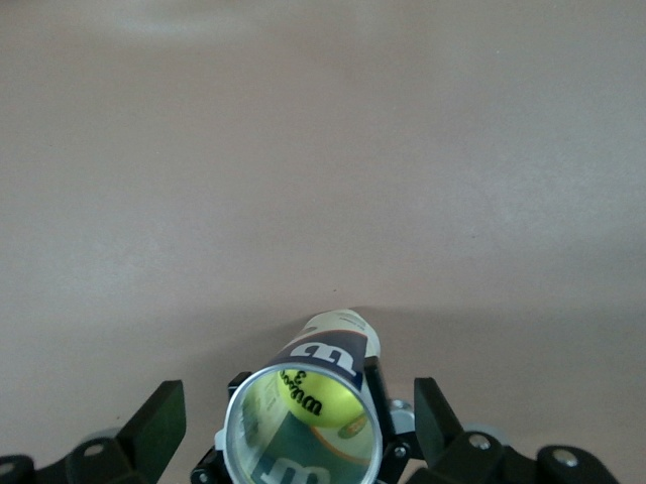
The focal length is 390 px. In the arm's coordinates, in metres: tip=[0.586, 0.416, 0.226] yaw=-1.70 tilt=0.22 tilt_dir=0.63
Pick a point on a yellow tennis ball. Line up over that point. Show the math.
Yellow tennis ball: at (318, 399)
Going straight down, the gripper lands at: (307, 373)
Error right in the image ≈ -0.002 m
Error up in the image ≈ -0.024 m
Image right, in the arm's axes = (cos(yaw), sin(yaw)) = (cos(-1.70), sin(-1.70)) = (-0.129, -0.992)
Image up, in the arm's axes = (-sin(yaw), cos(yaw)) = (0.992, -0.129)
Move = error right × image right + error up × image up = -0.002 × (-0.129, -0.992) + (-0.024) × (0.992, -0.129) = (-0.024, 0.005) m
Goal = tip + move = (0.586, 0.416) + (-0.024, 0.005) = (0.562, 0.421) m
Distance to move = √((-0.024)² + 0.005²) = 0.025 m
Lined up already (within 0.02 m)? 0.025 ≥ 0.02, so no
